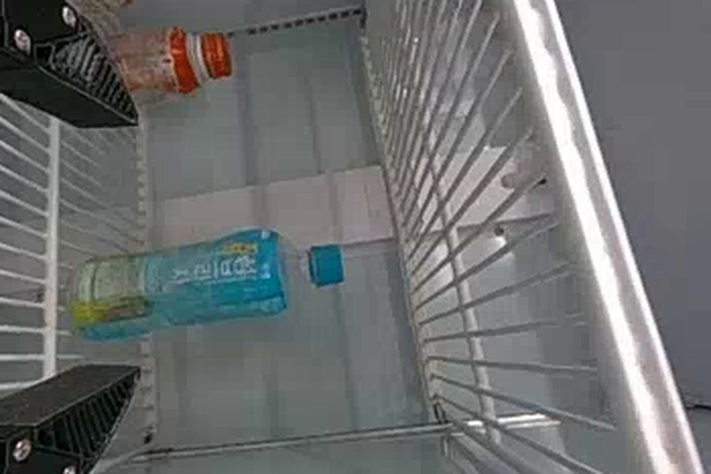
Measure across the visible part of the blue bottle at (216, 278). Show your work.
Physical size ≈ 19.8 cm
Endpoints: (72, 301), (339, 259)
Size in pixels = sqrt((339 - 72)^2 + (301 - 259)^2) = 270 px
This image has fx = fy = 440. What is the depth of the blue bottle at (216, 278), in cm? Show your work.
Distance from the camera = focal length * physical size / size in pixels = 440 * 19.8 / 270 = 32.3 cm
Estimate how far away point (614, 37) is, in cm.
38.4
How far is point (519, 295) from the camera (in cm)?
46.0
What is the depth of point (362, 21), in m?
0.523
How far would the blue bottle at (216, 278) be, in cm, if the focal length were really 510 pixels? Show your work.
Distance from the camera = focal length * physical size / size in pixels = 510 * 19.8 / 270 = 37.4 cm
